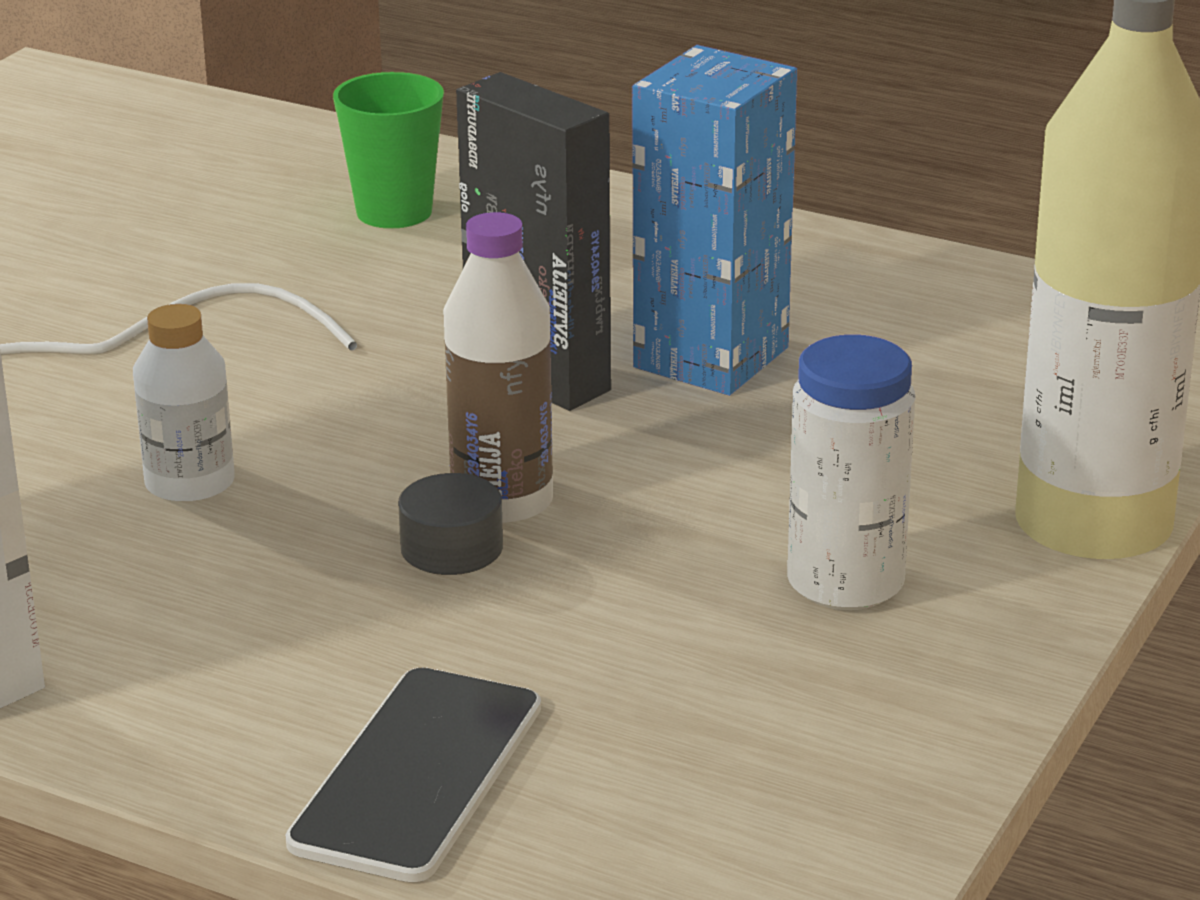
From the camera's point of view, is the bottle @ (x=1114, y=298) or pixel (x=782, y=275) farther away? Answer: pixel (x=782, y=275)
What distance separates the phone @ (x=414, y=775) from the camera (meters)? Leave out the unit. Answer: 1.33
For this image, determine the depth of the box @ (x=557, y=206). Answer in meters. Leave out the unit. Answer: 1.59
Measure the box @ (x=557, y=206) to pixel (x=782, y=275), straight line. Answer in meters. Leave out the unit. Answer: 0.17
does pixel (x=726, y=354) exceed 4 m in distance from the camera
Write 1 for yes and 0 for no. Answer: 0
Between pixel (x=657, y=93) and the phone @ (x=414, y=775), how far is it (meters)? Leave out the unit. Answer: 0.47
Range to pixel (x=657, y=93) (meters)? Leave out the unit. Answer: 1.60
